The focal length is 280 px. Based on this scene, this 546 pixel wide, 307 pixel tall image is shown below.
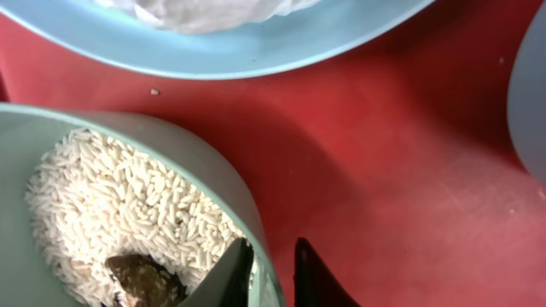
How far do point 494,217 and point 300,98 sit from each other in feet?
0.31

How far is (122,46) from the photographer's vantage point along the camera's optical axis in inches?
3.43

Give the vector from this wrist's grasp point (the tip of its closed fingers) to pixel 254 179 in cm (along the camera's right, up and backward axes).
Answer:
(-0.7, 2.3, -1.8)

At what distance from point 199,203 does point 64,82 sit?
68mm

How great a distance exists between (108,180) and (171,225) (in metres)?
0.03

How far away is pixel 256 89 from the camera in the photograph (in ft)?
0.33

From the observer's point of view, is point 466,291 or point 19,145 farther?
point 466,291

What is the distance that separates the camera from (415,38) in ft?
0.31

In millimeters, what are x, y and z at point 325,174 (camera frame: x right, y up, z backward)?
(21, -8, -111)

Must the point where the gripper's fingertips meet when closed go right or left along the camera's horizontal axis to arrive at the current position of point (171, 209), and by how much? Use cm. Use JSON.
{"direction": "left", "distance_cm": 4.1}

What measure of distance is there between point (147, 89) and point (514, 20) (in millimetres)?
128

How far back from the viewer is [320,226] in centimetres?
11.9

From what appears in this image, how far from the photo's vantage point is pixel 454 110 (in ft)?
0.33

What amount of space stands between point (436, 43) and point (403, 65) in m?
0.01

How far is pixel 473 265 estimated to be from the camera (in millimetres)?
122

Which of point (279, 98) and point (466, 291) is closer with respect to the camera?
point (279, 98)

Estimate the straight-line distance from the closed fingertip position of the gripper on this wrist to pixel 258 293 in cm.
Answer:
3.5

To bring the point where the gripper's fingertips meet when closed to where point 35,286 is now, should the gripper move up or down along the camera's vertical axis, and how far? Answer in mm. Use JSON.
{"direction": "down", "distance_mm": 24}

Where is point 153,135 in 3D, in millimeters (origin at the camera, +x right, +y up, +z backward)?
(-38, 6, -86)

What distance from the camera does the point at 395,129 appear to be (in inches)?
4.08

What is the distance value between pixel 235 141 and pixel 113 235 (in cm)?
6.7

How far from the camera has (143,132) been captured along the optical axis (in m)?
0.09

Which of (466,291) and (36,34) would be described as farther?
(466,291)

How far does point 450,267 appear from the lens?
0.403 feet

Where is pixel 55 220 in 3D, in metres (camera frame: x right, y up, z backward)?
(-0.094, -0.028, -0.117)
